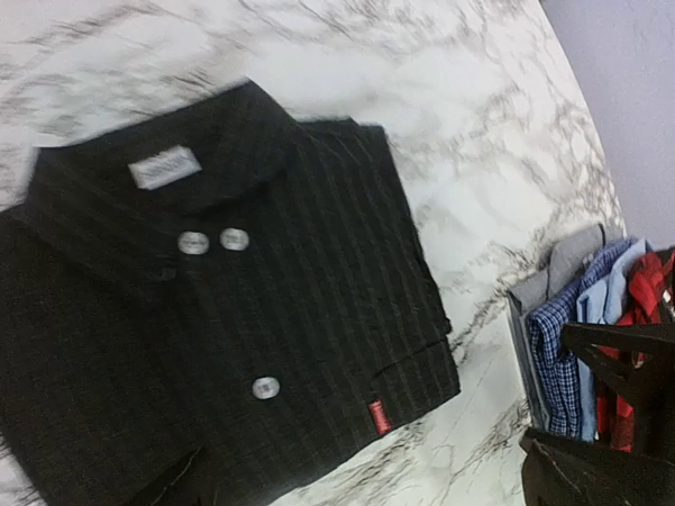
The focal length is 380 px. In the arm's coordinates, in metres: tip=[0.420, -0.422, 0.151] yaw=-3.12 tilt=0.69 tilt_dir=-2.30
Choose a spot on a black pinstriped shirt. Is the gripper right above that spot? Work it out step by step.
Black pinstriped shirt: at (243, 309)
Spot straight below the gripper: (267, 390)
Offset right in the picture ≈ -0.011 m
Offset up in the picture ≈ 0.042 m
Picture right, in the arm's axes = (cos(yaw), sin(yaw)) = (cos(-3.12), sin(-3.12)) = (-1.000, -0.022)
Picture up, in the arm's axes = (-sin(yaw), cos(yaw)) = (0.022, -1.000)
Move = offset right × picture right + offset up × picture up = -0.011 × (-1.000, -0.022) + 0.042 × (0.022, -1.000) = (0.012, -0.042) m
New position = tip + move = (0.420, -0.422) + (0.012, -0.042) = (0.432, -0.464) m
Distance to move = √(0.012² + (-0.042)²) = 0.044 m
Lined up (within 0.02 m)? 0.044 ≥ 0.02, so no
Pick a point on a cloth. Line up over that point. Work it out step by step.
Cloth: at (657, 289)
Spot straight below the gripper: (267, 390)
Offset right in the picture ≈ 0.319 m
Offset up in the picture ≈ 0.047 m
Picture right, in the arm's axes = (cos(yaw), sin(yaw)) = (cos(-3.12), sin(-3.12)) = (-1.000, -0.022)
Picture up, in the arm's axes = (-sin(yaw), cos(yaw)) = (0.022, -1.000)
Move = offset right × picture right + offset up × picture up = 0.319 × (-1.000, -0.022) + 0.047 × (0.022, -1.000) = (-0.318, -0.054) m
New position = tip + move = (0.420, -0.422) + (-0.318, -0.054) = (0.102, -0.476) m
Distance to move = √((-0.318)² + (-0.054)²) = 0.323 m
Lined up to begin with (within 0.02 m)? 0.323 ≥ 0.02, so no
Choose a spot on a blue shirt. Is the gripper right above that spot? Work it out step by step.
Blue shirt: at (600, 304)
Spot straight below the gripper: (267, 390)
Offset right in the picture ≈ 0.277 m
Offset up in the picture ≈ 0.037 m
Picture right, in the arm's axes = (cos(yaw), sin(yaw)) = (cos(-3.12), sin(-3.12)) = (-1.000, -0.022)
Picture up, in the arm's axes = (-sin(yaw), cos(yaw)) = (0.022, -1.000)
Move = offset right × picture right + offset up × picture up = 0.277 × (-1.000, -0.022) + 0.037 × (0.022, -1.000) = (-0.276, -0.043) m
New position = tip + move = (0.420, -0.422) + (-0.276, -0.043) = (0.144, -0.465) m
Distance to move = √((-0.276)² + (-0.043)²) = 0.279 m
Lined up (within 0.02 m)? 0.279 ≥ 0.02, so no
